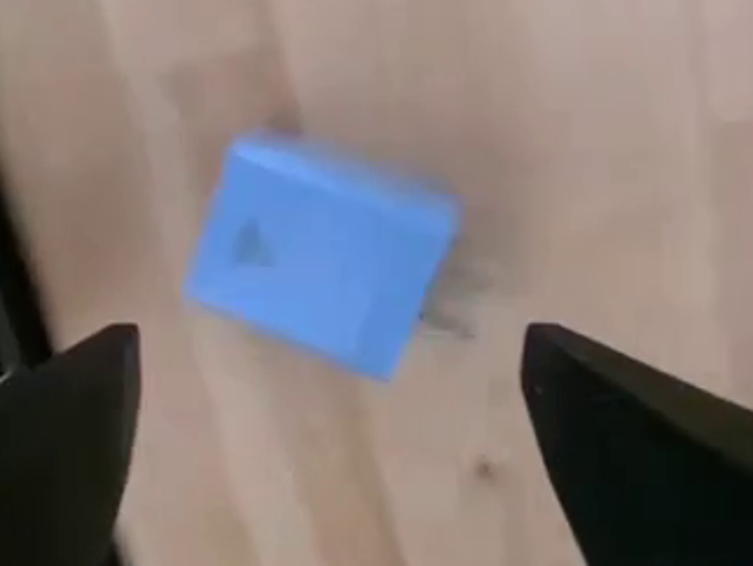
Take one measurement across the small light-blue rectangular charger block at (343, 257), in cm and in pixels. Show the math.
Physical size ~ 5.2 cm
Endpoints: (213, 202), (424, 292)
Size in pixels = sqrt((424 - 213)**2 + (292 - 202)**2) = 229 px
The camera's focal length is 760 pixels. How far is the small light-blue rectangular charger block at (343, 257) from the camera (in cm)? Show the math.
Distance = focal length * physical size / size in pixels = 760 * 5.2 / 229 = 17.3 cm
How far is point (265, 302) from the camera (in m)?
0.18
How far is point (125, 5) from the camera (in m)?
0.20
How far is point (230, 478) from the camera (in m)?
0.23
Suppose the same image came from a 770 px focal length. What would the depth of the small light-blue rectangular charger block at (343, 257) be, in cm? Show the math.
Distance = focal length * physical size / size in pixels = 770 * 5.2 / 229 = 17.5 cm
